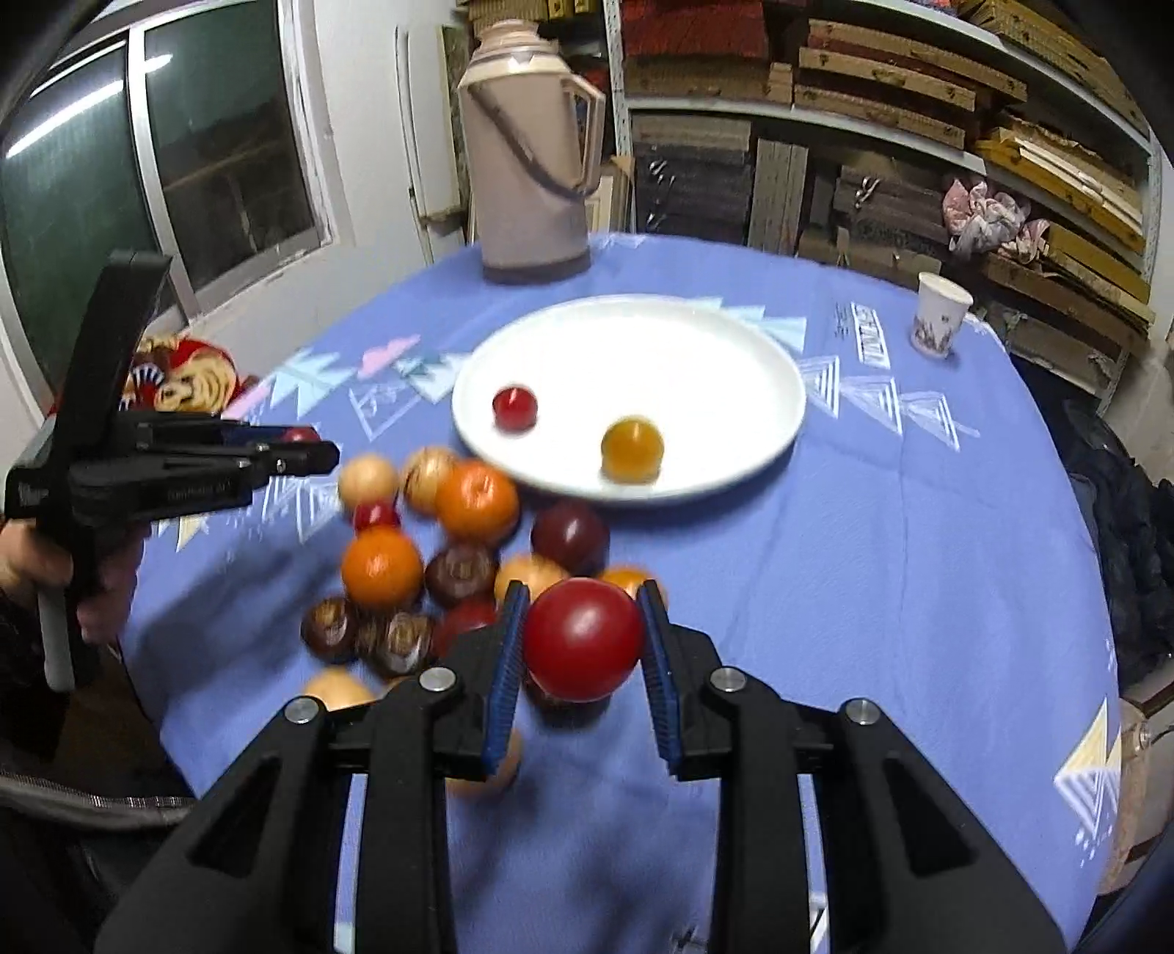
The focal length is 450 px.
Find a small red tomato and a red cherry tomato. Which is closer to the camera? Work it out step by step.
Small red tomato: pixel (515, 405), depth: about 30.5 cm
Red cherry tomato: pixel (585, 627), depth: about 9.8 cm
Compare the depths: 9.8 < 30.5
Closer to the camera: red cherry tomato
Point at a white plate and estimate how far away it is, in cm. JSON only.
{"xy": [723, 392], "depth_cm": 33.8}
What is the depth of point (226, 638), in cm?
21.3
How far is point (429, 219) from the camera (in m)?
1.422
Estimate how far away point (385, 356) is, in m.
0.453
